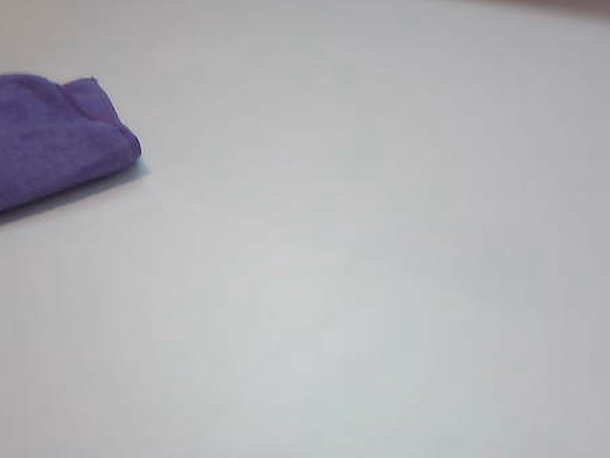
Q1. camera to pixel [111, 269] distance pls
[centimeters]
A1. 28.2 centimeters

Q2. Estimate depth: pixel [104, 171]. [centimeters]
A2. 32.9 centimeters

Q3. how far away is pixel [527, 224] from the camera in this shot
[centimeters]
A3. 31.1 centimeters

Q4. What is the depth value of pixel [210, 154] (centimeters)?
A4. 36.5 centimeters

Q5. please estimate depth for pixel [198, 226]
[centimeters]
A5. 30.9 centimeters

Q6. In this image, which is closer: pixel [298, 102] or pixel [239, 350]?
A6. Pixel [239, 350]

Q7. Give the 3D distance separating pixel [111, 269] and pixel [210, 154]. [centimeters]
A7. 11.0 centimeters

Q8. What is the Euclidean distance between pixel [198, 226] and pixel [298, 102] (centimeters)?
A8. 14.6 centimeters

